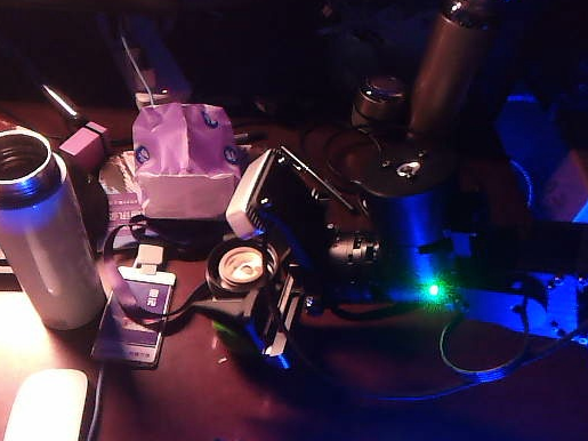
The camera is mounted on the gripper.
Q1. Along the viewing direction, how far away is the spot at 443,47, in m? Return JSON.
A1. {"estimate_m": 0.625}

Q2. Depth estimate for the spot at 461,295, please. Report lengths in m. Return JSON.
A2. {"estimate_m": 0.355}

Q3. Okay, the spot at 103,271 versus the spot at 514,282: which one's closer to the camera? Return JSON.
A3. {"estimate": "spot at 514,282"}

